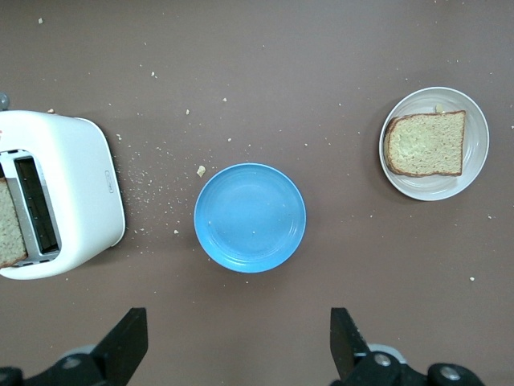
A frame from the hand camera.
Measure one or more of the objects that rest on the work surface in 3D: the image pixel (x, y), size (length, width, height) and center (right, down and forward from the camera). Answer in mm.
white plate: [476, 142], [196, 191, 21], [316, -86, 554] mm
blue plate: [249, 217], [193, 190, 17], [-12, 46, 565] mm

